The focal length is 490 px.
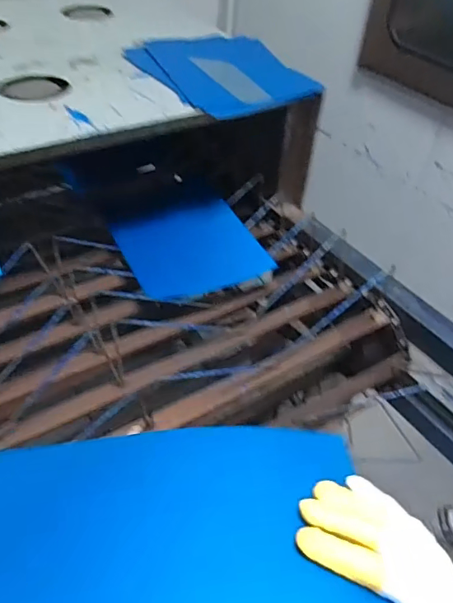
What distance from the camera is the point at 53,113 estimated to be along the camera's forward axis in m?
0.692

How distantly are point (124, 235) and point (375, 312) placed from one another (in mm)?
438

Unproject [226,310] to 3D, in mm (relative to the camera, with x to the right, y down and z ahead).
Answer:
(1, 15, 787)

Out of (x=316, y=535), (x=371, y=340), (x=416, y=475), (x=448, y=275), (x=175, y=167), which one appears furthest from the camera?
(x=448, y=275)

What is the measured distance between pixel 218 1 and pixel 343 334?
1817 mm

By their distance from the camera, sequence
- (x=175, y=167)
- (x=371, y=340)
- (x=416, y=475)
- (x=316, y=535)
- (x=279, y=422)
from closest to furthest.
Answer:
(x=316, y=535)
(x=279, y=422)
(x=371, y=340)
(x=175, y=167)
(x=416, y=475)

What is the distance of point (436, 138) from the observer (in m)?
1.555

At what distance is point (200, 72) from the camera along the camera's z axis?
83.7 cm

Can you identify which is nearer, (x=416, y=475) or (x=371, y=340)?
(x=371, y=340)

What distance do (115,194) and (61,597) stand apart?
0.757 metres

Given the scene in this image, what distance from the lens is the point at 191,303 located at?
2.563 ft

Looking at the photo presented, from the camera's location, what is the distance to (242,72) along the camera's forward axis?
32.89 inches

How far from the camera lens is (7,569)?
1.176 feet

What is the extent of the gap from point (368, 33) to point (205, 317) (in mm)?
1271

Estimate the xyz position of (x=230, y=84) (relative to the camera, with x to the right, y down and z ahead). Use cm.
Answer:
(0.6, -35.4, 80.1)

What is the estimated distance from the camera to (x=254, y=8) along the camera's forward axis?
2.047 metres

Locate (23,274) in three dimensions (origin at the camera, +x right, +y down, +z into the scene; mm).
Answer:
(-324, -43, 777)

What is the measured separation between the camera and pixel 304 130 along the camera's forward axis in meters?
0.897

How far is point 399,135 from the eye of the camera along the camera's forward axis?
1660 mm

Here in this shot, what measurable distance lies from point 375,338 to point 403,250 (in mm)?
1123

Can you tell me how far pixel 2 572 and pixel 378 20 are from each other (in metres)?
1.671

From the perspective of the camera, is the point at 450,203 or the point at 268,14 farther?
the point at 268,14
